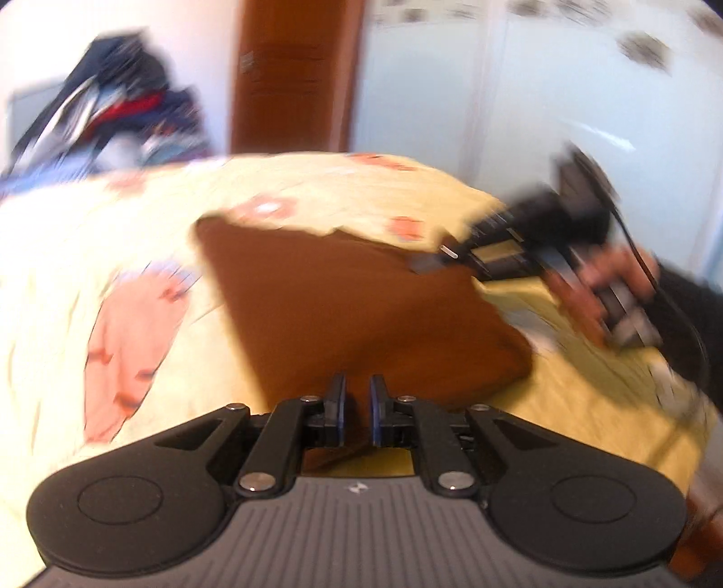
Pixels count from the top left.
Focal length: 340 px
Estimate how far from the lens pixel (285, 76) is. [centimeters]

214.8 cm, roughly.

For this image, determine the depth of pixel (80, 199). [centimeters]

The depth is 46.0 cm.

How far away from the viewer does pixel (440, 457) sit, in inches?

About 2.7 in from the camera.

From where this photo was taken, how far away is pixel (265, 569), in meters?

0.037 m.

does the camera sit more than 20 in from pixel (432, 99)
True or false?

true

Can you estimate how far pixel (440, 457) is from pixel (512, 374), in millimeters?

approx 166 mm

